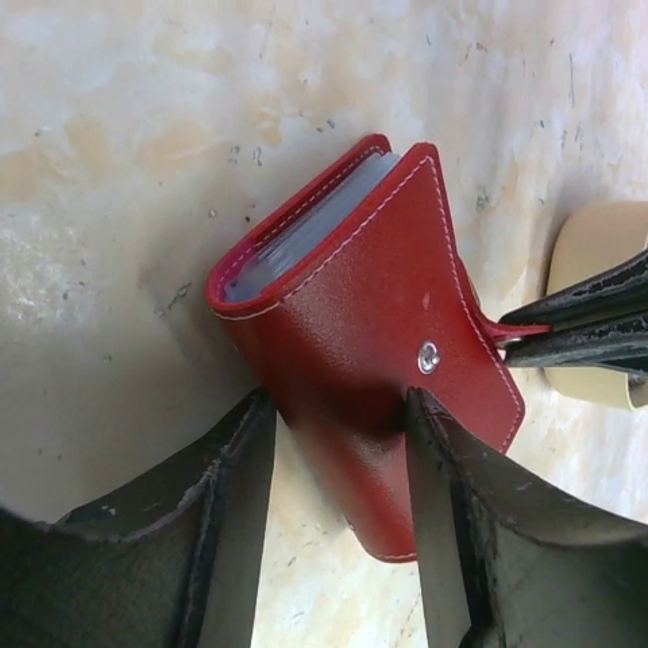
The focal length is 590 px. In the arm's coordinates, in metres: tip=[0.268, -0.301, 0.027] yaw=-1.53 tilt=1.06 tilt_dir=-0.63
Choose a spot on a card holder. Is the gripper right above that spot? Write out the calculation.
Card holder: pixel (348, 311)
Going straight down, the gripper lands at: (336, 399)
Offset right in the picture ≈ -0.009 m (as if seen from straight overhead; perspective puts the point's pixel right of the landing spot)
Offset up in the picture ≈ 0.024 m
Picture right, in the arm's axes = (cos(yaw), sin(yaw)) = (cos(-1.53), sin(-1.53)) = (0.041, -0.999)
Picture up, in the arm's axes = (-sin(yaw), cos(yaw)) = (0.999, 0.041)
Move = offset right × picture right + offset up × picture up = -0.009 × (0.041, -0.999) + 0.024 × (0.999, 0.041) = (0.024, 0.010) m
New position = tip + move = (0.268, -0.301) + (0.024, 0.010) = (0.292, -0.291) m
Length of the move = √(0.024² + 0.010²) = 0.026 m
Lined up (within 0.02 m)? 0.026 ≥ 0.02, so no
